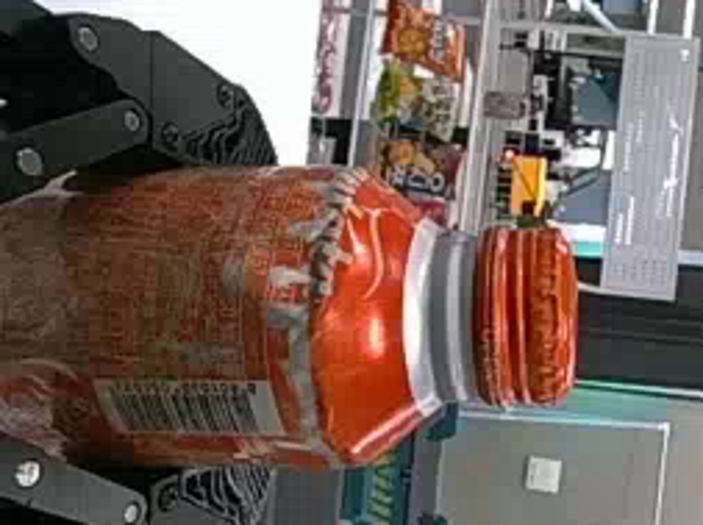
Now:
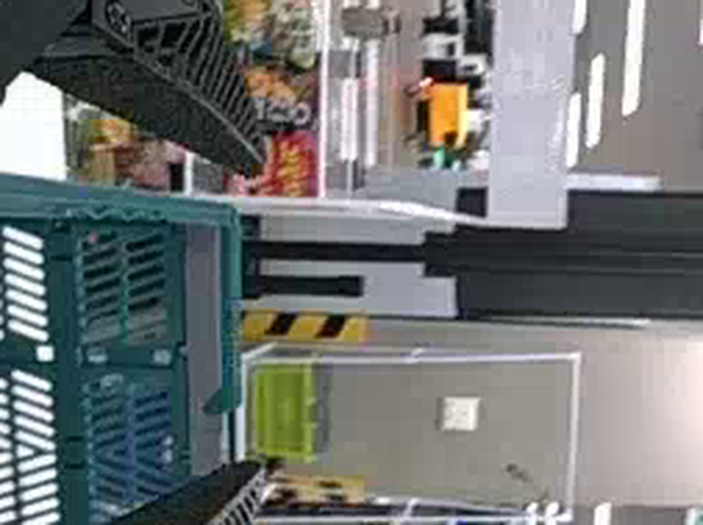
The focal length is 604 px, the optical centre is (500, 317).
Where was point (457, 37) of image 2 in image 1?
[539, 114]
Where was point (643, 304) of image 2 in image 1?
out of view
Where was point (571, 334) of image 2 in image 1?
[659, 405]
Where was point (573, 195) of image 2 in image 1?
[682, 270]
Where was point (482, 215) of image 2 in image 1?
[596, 283]
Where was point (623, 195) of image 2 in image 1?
out of view
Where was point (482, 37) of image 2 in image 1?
[561, 115]
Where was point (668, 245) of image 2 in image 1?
out of view
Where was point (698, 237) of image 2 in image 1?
out of view
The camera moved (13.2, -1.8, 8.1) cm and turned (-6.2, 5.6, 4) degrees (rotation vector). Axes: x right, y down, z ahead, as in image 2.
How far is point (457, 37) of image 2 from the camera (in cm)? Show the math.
Same point in image 1: (539, 114)
Lens distortion: small
Without the rotation = (539, 114) rotated by (6.2, -5.6, -4) degrees = (463, 38)
Disparity in x = 463 − 457 = 6 px, too small to triangulate
Depth ≈ 825.6 cm
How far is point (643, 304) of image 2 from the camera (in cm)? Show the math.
Same point in image 1: out of view, so can't triangulate
Depth ≈ 158.6 cm
